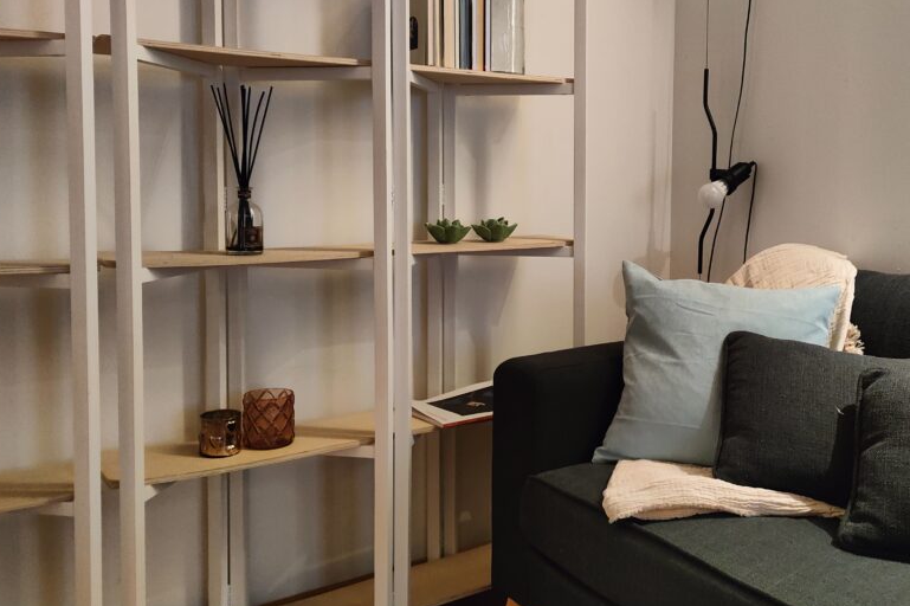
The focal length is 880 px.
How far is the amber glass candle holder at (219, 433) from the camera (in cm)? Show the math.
Edge pixels: (219, 408), (219, 458)
True size ≈ 10.5 cm
Size in pixels = 458 - 408 = 50 px
Distance = focal length × true size / size in pixels = 880 × 10.5 / 50 = 184.8 cm
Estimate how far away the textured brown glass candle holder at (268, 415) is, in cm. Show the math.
Edge pixels: (268, 388), (268, 450)
True size ≈ 13.7 cm
Size in pixels = 450 - 388 = 62 px
Distance = focal length × true size / size in pixels = 880 × 13.7 / 62 = 194.5 cm
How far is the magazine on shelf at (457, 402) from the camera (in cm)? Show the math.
Edge pixels: (413, 414), (493, 394)
True size ≈ 20.4 cm
Size in pixels = √((493 - 413)² + (414 - 394)²) = 82 px
Distance = focal length × true size / size in pixels = 880 × 20.4 / 82 = 218.9 cm
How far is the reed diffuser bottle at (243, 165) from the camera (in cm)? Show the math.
Edge pixels: (242, 84), (232, 252)
True size ≈ 38.1 cm
Size in pixels = √((242 - 232)² + (252 - 84)²) = 168 px
Distance = focal length × true size / size in pixels = 880 × 38.1 / 168 = 199.6 cm
